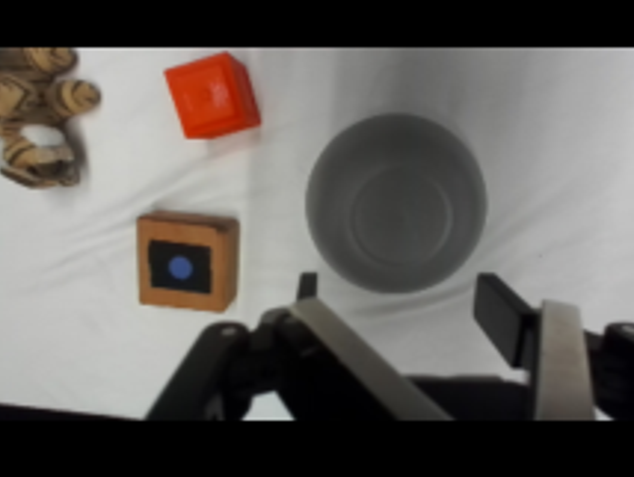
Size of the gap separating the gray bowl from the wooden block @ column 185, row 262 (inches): 3.0
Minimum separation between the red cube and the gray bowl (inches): 2.4
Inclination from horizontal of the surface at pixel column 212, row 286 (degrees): 2
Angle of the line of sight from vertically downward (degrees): 14
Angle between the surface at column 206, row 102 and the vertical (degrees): 87
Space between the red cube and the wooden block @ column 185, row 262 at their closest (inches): 3.0
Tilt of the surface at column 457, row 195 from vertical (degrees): 72
